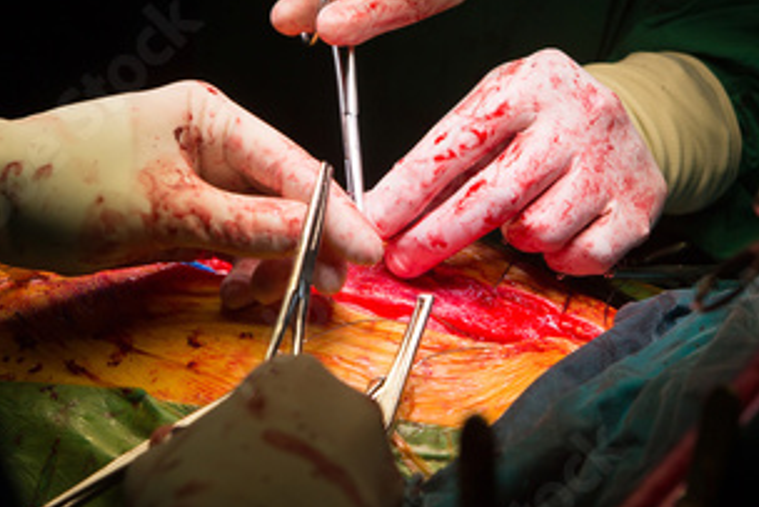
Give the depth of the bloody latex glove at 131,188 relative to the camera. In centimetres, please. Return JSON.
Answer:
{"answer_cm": 42.7}
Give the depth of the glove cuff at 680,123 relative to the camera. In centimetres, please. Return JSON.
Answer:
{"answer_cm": 53.3}
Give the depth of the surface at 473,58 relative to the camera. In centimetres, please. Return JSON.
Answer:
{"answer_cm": 64.2}
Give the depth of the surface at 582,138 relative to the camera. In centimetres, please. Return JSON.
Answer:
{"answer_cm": 49.4}
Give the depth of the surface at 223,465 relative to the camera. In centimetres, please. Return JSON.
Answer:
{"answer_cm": 26.5}
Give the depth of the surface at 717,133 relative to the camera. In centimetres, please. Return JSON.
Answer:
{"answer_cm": 54.1}
